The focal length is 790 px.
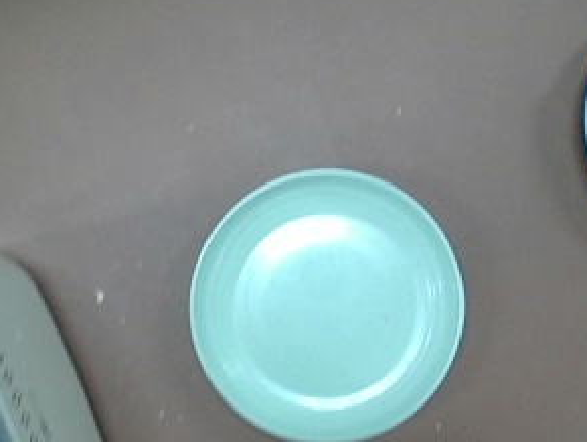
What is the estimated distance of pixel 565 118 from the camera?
0.61 meters

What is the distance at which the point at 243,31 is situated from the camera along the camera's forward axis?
60.9 centimetres

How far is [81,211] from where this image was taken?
59.8 centimetres

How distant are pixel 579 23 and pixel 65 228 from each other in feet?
1.36

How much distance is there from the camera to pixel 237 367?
0.58 m

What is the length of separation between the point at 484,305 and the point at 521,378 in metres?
0.06

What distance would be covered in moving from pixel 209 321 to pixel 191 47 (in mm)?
206

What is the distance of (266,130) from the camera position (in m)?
0.60

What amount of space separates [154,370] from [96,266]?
91mm

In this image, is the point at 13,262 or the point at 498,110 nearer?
the point at 13,262

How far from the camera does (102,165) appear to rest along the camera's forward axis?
23.65 inches

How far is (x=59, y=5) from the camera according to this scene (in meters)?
0.61

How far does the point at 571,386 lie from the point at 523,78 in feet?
0.77

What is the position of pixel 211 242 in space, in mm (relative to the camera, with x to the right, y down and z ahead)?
(-60, 16, 572)

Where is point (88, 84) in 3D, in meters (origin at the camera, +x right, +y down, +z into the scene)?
(-0.156, -0.102, 0.605)

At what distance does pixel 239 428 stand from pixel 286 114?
24.1 centimetres

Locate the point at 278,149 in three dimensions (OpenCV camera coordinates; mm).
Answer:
(-12, -52, 603)

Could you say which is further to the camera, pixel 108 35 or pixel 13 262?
pixel 108 35

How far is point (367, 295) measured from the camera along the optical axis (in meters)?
0.59

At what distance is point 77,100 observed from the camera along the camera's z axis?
60.4 cm
